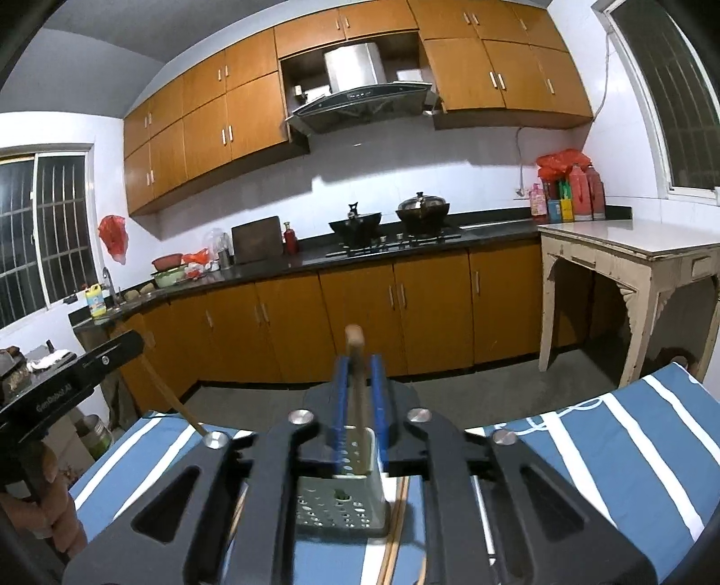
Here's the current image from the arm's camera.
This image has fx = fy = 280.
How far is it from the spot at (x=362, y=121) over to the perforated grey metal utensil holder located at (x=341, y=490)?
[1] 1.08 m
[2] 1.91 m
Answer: [2] 1.91 m
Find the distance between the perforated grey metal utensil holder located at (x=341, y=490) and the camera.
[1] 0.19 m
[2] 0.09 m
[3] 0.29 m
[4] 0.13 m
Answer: [1] 0.19 m
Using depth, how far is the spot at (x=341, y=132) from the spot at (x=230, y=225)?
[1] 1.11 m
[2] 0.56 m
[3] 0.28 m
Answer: [1] 1.11 m
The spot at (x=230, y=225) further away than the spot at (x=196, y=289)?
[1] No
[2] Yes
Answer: [2] Yes
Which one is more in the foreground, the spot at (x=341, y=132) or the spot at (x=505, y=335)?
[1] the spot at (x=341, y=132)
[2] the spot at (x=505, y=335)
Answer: [2] the spot at (x=505, y=335)
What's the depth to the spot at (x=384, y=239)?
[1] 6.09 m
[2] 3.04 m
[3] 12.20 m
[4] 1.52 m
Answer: [4] 1.52 m
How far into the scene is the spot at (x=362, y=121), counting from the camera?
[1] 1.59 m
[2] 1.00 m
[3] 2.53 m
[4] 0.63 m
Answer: [1] 1.59 m
